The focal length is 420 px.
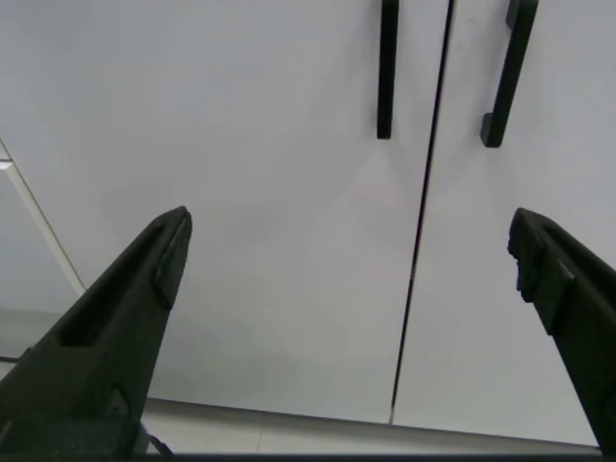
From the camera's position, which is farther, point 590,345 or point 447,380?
point 447,380

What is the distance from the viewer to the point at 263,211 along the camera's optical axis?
1.398 feet

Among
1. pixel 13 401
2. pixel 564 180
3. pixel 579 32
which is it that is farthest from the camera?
pixel 564 180

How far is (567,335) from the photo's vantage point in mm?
96

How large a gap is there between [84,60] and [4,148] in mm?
143

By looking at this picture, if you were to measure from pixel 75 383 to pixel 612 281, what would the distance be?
107 mm

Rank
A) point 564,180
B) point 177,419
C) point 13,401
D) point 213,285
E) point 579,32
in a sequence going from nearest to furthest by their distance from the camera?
point 13,401 → point 579,32 → point 564,180 → point 213,285 → point 177,419

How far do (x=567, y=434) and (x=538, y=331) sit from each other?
0.245m

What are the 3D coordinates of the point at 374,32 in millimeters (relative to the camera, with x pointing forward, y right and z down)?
(306, 49, -146)

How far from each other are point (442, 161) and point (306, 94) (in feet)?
0.439

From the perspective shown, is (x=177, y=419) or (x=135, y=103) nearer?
(x=135, y=103)

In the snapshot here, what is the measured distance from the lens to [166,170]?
1.337ft

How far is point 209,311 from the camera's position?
1.772 feet

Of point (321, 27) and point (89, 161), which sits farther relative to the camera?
point (89, 161)

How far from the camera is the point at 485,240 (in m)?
0.419

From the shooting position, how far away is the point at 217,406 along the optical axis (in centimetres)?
69.4

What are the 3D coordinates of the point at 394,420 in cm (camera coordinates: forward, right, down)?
(64.6, 13.5, 29.4)

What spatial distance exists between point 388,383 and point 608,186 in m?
0.379

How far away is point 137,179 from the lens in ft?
1.373

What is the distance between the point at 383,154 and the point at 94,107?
257 mm

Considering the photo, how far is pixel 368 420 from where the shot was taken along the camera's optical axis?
25.68 inches

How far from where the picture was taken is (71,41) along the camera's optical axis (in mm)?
336

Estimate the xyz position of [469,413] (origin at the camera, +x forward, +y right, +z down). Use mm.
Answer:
(609, 238, 271)
